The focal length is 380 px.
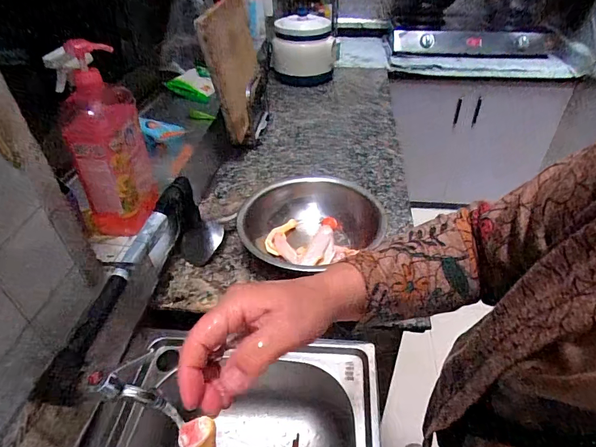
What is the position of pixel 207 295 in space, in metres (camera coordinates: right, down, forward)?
(-0.163, 0.129, 0.689)

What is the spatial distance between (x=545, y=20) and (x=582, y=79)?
0.33 m

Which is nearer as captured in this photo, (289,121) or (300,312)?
(300,312)

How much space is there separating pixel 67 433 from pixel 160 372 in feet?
0.45

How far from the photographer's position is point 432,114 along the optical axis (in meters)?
1.71

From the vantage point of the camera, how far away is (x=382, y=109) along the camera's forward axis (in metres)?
1.26

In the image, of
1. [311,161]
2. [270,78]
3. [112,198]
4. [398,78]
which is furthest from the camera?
[398,78]

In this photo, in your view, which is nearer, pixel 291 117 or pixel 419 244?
pixel 419 244

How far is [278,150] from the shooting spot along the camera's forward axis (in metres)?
1.08

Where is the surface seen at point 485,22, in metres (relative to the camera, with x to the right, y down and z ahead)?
(0.890, -0.954, 1.764)

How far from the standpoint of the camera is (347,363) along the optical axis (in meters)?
0.59

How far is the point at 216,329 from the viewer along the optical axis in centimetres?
24.7

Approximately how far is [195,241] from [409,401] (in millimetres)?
874

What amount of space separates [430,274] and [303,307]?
144 millimetres

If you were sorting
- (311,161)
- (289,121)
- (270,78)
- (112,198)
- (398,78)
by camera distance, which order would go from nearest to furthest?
1. (112,198)
2. (311,161)
3. (289,121)
4. (270,78)
5. (398,78)

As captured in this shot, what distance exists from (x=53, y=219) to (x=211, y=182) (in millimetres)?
539

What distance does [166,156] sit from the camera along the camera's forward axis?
0.90m

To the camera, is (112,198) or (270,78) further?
(270,78)

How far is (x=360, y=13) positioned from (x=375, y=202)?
1547 millimetres

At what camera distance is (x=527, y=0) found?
158.6 centimetres

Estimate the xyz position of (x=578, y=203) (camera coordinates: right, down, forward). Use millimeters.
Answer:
(199, -14, 260)

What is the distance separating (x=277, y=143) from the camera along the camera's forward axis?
3.626 feet

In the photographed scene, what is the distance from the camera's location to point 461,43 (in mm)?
1654
